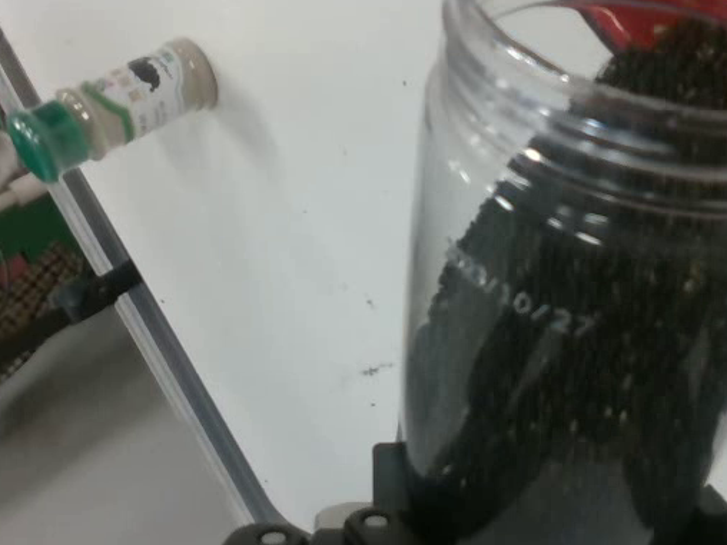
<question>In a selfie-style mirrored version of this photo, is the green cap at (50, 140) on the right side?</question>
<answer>yes</answer>
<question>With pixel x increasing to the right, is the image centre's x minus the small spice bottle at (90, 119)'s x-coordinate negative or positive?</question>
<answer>positive</answer>
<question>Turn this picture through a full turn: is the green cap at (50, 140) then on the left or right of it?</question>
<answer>left</answer>
